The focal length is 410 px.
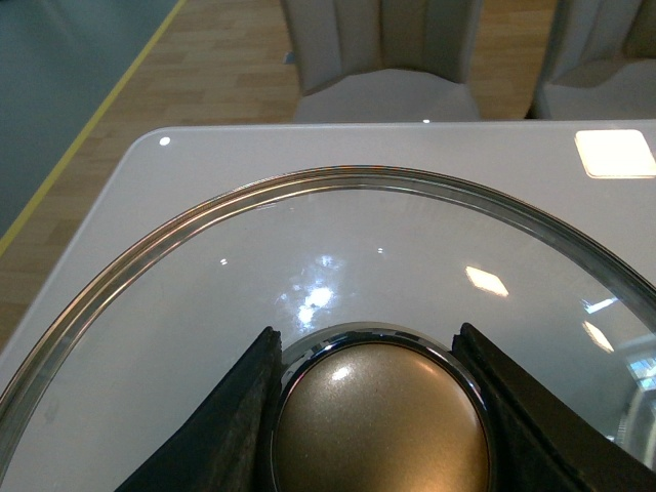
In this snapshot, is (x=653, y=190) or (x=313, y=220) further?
(x=653, y=190)

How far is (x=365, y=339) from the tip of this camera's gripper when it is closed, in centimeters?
1.7

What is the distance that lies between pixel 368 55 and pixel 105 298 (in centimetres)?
116.3

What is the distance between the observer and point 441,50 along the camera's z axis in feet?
3.47

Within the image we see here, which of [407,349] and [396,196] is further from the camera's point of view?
[396,196]

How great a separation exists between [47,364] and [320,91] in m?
1.11

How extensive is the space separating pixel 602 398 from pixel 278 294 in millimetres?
136

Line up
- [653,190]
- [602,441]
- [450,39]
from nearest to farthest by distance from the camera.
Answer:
[602,441], [653,190], [450,39]

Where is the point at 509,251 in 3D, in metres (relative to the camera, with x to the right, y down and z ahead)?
(0.075, 0.000, 0.167)

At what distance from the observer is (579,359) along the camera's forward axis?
173 millimetres

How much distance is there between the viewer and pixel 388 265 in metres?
0.18

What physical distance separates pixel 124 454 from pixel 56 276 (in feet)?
1.22

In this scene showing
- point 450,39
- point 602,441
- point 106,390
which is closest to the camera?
point 602,441

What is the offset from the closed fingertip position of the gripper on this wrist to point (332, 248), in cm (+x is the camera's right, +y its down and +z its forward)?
(-0.6, -2.3, 8.1)

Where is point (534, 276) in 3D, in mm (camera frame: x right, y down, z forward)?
(82, 9, 161)

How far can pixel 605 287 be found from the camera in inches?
5.86

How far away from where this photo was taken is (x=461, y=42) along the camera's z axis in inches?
39.58

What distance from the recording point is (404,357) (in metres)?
0.08

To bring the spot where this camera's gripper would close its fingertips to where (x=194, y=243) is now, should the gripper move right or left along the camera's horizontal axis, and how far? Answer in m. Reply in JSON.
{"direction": "left", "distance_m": 0.066}

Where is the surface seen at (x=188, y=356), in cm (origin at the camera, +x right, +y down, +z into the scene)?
(-6.2, 4.6, 18.1)

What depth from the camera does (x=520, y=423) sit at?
68 millimetres

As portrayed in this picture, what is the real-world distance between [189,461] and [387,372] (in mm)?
40

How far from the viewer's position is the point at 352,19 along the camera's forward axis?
41.88 inches

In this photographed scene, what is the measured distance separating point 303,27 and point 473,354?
1091 mm

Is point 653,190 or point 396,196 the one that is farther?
point 653,190

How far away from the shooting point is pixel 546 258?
0.526 ft

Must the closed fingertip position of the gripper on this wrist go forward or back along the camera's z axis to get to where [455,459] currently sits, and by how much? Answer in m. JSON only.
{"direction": "back", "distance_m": 0.027}
